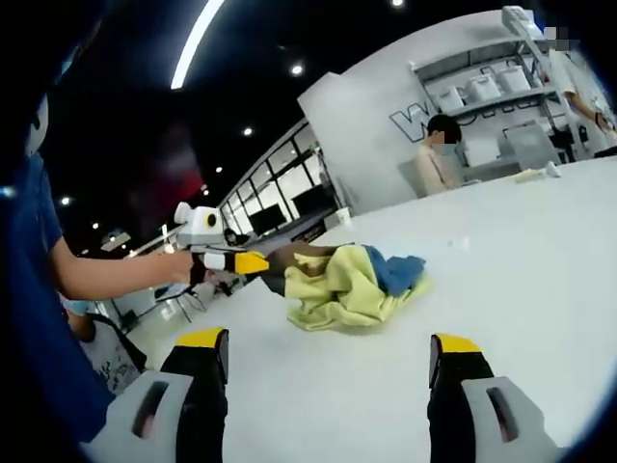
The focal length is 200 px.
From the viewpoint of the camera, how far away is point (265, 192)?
5033mm

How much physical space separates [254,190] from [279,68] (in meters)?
3.649

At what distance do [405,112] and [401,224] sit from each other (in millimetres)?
2228

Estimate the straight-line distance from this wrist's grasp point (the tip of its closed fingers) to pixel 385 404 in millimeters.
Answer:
110

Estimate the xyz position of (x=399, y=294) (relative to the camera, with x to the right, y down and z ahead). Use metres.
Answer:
(0.111, 0.075, 0.270)

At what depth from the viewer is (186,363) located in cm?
6.2

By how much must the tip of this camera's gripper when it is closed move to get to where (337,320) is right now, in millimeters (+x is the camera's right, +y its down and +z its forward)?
(13, 61, 160)

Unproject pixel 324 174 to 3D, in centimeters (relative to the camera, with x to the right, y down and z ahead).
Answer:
(4.2, -93.9, 271.8)

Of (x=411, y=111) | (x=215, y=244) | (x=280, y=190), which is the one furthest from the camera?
(x=280, y=190)

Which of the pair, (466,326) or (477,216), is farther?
(477,216)

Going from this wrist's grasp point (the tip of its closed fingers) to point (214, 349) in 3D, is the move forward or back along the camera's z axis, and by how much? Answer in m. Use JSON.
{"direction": "back", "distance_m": 0.053}

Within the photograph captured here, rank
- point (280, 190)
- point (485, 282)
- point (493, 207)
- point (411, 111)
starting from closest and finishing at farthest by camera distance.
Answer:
point (485, 282), point (493, 207), point (411, 111), point (280, 190)

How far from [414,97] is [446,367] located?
2.805m

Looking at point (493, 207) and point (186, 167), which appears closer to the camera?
point (493, 207)

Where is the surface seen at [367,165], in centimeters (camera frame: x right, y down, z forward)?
(62.1, -102.7, 256.0)

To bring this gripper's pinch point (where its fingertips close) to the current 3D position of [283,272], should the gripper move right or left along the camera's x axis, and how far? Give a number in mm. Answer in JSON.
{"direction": "left", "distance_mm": 65}

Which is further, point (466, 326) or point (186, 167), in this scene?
point (186, 167)

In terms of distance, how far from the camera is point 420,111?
1.924 meters

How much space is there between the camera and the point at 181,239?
0.279 meters

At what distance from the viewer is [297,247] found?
0.298 metres

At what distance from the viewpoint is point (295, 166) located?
412.3cm

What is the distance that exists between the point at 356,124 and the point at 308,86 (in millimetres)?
1141

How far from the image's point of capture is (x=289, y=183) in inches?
173.91

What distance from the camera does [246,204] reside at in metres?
5.673

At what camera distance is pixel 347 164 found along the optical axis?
268.5 centimetres

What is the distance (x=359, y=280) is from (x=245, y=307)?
0.419 m

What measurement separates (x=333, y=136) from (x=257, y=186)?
3.114 m
